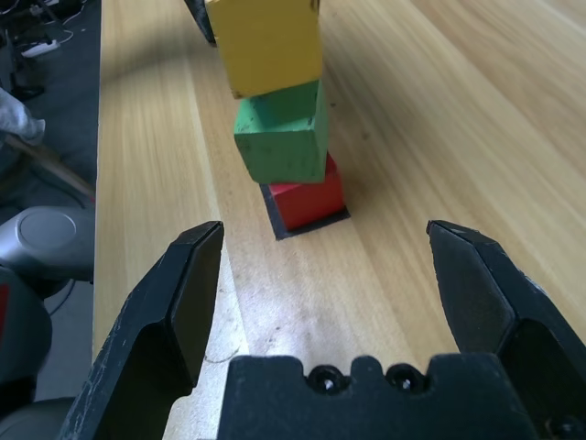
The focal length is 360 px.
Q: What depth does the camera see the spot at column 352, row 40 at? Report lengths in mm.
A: 323 mm.
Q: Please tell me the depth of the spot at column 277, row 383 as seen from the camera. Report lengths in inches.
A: 2.3 in.
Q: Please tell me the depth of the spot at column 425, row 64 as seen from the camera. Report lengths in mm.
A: 290 mm.
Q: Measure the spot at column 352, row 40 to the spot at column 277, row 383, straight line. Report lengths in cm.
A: 32.9 cm.
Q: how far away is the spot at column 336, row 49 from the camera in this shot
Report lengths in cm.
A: 32.0 cm.
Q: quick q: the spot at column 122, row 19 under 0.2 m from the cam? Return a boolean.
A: False
